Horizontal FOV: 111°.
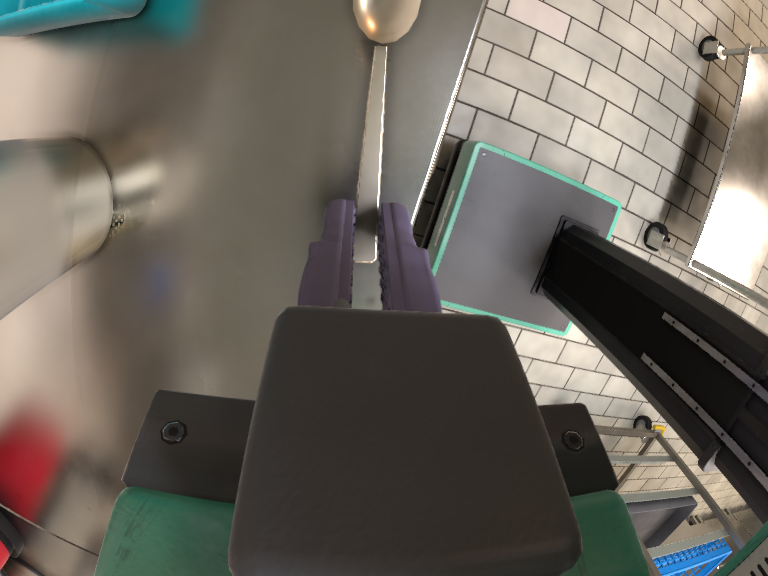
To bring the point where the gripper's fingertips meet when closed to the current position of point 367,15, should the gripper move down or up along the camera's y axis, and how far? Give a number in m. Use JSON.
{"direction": "up", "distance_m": 0.079}

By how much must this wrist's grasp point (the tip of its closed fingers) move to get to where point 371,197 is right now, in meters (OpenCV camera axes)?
(0.002, -0.008, -0.004)

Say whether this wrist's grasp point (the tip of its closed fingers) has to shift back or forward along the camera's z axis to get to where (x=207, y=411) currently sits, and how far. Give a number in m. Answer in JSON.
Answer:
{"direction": "back", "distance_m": 0.107}

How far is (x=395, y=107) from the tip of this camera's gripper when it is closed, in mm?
62

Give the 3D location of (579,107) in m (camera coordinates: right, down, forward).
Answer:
(0.586, -0.541, 1.011)

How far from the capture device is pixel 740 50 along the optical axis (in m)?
0.732

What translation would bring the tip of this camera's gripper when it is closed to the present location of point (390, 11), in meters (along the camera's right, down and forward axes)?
(0.010, -0.082, -0.033)

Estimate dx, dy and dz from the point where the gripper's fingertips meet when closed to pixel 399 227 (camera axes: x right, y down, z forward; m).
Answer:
(0.013, 0.007, -0.023)

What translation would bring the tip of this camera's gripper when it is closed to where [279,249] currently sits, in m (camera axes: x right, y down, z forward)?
(-0.047, 0.009, 0.038)

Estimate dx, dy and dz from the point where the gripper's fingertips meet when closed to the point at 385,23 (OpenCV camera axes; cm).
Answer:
(0.8, -7.6, -3.1)

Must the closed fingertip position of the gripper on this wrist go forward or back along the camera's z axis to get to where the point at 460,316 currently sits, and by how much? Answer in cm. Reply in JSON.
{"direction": "back", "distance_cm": 11.4}

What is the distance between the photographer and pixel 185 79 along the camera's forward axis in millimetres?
166

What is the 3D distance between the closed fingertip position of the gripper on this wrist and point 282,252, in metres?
0.061

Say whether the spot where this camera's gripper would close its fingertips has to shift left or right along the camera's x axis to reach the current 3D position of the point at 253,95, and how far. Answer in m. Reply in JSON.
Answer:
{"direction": "left", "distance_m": 0.057}

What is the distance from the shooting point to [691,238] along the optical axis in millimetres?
1193

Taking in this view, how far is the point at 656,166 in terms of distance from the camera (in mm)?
1086

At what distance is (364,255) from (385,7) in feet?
0.349

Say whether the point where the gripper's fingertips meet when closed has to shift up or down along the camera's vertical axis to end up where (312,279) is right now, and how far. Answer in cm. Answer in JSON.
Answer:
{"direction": "down", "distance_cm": 2.7}
